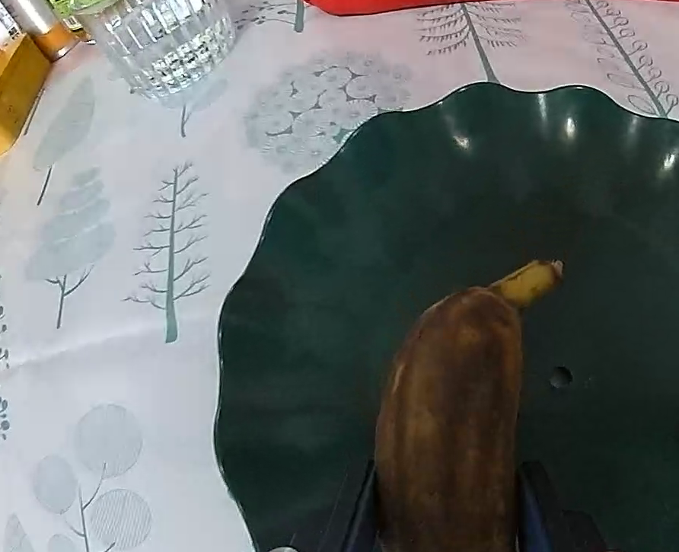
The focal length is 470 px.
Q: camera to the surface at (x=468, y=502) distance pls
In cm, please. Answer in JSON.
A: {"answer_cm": 9}
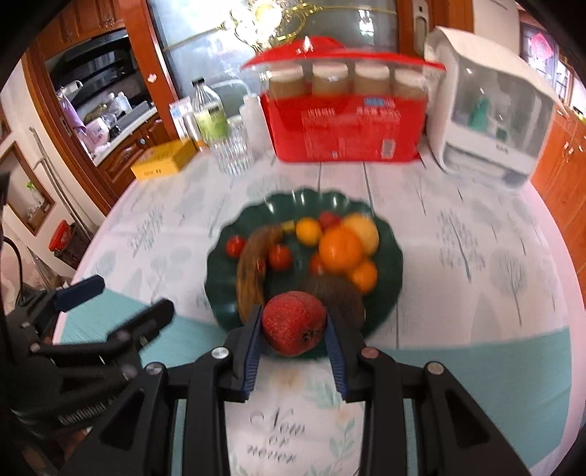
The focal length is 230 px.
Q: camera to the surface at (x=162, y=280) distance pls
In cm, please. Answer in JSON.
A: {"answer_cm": 30}
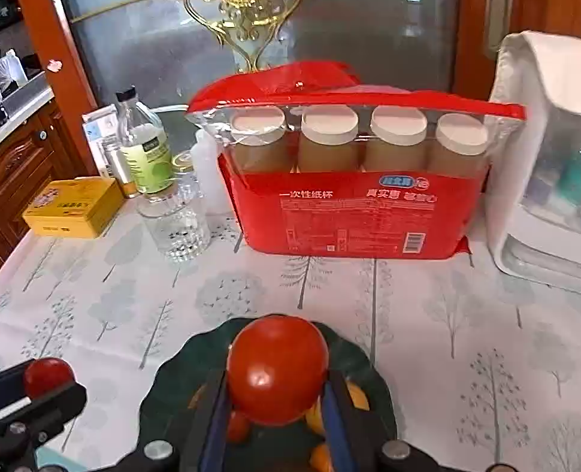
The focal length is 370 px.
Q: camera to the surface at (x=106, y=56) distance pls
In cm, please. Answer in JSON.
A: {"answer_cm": 53}
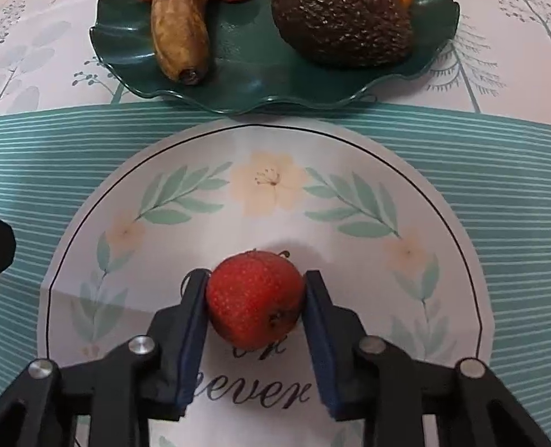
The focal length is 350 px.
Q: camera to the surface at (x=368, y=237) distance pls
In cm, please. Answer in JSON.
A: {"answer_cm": 14}
